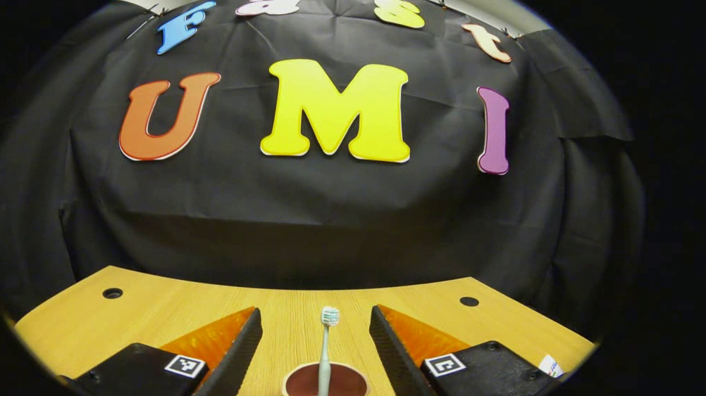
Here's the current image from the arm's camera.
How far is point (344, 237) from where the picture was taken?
Around 19.3 inches
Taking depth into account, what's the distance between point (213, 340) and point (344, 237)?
Around 16.5 inches
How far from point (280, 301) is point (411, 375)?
Around 15.6 inches
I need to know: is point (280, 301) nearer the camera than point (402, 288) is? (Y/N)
Y
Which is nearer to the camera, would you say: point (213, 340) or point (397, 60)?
Point (213, 340)
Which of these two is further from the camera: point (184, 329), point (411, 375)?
Point (184, 329)
